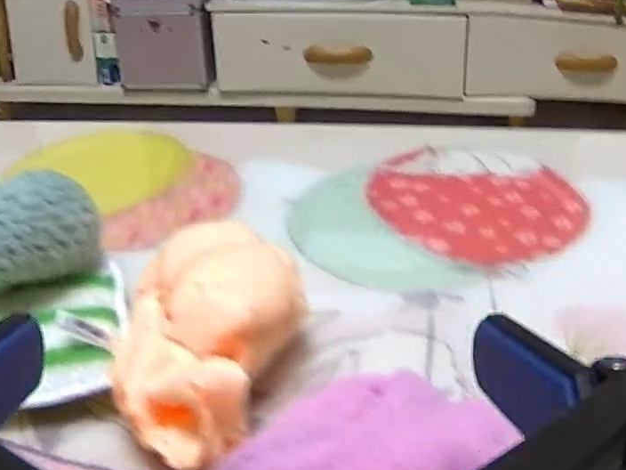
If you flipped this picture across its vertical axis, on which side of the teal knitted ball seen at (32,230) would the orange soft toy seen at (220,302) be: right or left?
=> left
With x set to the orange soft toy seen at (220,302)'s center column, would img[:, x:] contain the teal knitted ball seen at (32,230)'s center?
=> no
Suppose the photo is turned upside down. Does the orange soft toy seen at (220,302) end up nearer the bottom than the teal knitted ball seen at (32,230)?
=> no
